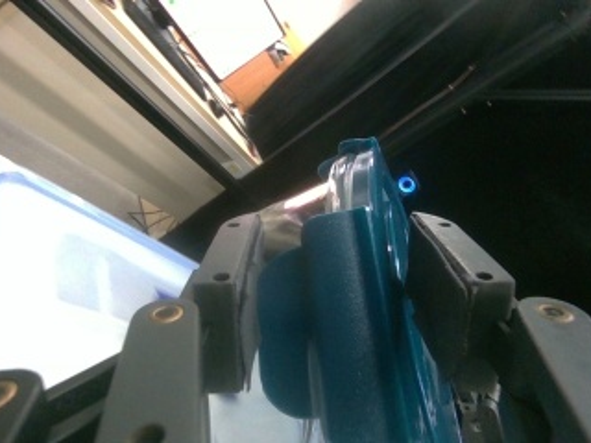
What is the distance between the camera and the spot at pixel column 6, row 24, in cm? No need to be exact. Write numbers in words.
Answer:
One hundred eight centimetres
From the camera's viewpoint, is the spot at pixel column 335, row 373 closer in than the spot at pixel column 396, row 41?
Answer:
Yes
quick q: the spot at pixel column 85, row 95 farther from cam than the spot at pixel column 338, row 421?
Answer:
Yes
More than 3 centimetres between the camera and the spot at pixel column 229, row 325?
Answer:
Yes
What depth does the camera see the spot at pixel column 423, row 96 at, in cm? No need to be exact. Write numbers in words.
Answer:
One hundred thirty-three centimetres
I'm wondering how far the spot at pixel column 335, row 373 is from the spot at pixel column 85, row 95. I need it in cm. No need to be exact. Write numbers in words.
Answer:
One hundred fifty centimetres
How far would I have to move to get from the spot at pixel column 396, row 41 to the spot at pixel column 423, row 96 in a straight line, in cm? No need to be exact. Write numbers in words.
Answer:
Fifty-six centimetres
